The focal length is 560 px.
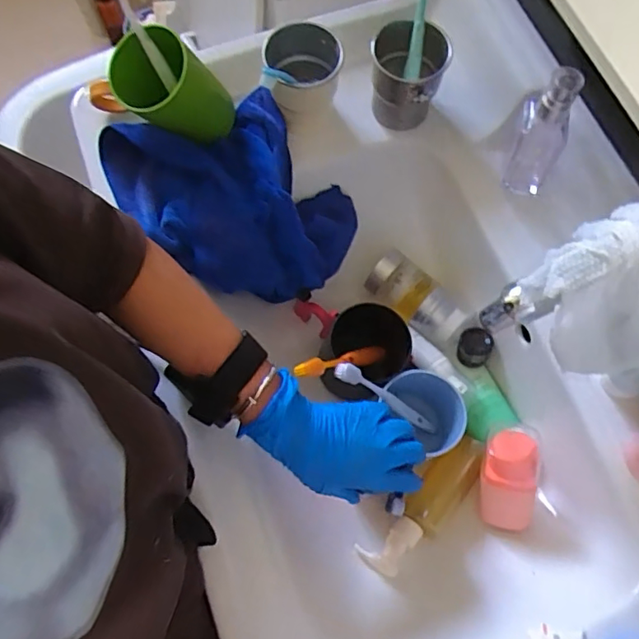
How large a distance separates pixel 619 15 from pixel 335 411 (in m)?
0.402

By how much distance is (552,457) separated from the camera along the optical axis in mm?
598

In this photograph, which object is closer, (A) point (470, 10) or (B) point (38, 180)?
(B) point (38, 180)

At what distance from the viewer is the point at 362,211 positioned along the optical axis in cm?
62.4

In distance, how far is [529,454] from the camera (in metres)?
0.507

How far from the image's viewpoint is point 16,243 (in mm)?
309

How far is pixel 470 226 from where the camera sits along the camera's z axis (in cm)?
59.9

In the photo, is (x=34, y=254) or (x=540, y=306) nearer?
(x=34, y=254)

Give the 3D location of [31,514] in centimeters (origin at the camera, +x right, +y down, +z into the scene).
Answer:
(-12.8, 8.7, 24.9)

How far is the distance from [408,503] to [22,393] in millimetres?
389

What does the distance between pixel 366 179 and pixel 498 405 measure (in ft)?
0.931

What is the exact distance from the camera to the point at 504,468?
0.519m

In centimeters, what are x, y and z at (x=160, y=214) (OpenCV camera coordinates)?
(-15.3, -10.1, 53.9)

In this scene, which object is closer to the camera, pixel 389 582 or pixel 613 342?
pixel 613 342

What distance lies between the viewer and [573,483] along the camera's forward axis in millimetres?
581

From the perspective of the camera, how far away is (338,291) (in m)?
0.638

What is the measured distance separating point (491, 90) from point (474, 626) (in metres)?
0.515

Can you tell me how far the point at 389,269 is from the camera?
61.7 centimetres

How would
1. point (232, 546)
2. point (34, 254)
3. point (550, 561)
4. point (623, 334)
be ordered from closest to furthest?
1. point (34, 254)
2. point (623, 334)
3. point (232, 546)
4. point (550, 561)

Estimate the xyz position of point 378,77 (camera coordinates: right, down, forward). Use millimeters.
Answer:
(58, -238, 551)

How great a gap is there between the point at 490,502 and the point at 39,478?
45.6 cm

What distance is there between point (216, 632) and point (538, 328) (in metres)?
0.393

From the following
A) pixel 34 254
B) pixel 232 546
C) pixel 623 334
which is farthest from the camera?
pixel 232 546
